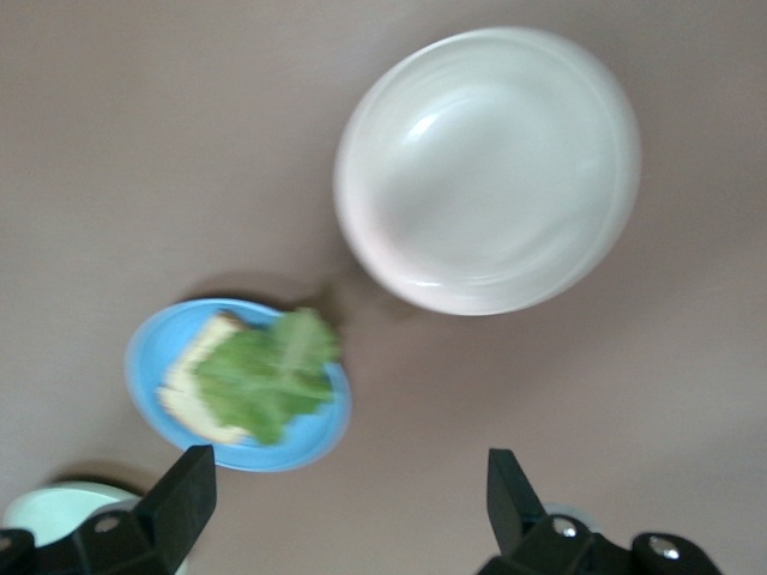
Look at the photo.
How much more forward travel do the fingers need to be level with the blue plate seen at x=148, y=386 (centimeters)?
26 centimeters along the approach axis.
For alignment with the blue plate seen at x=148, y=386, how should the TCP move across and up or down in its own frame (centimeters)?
The sideways and vertical offset from the gripper's axis to the blue plate seen at x=148, y=386 is 21 centimeters to the left and 6 centimeters down.
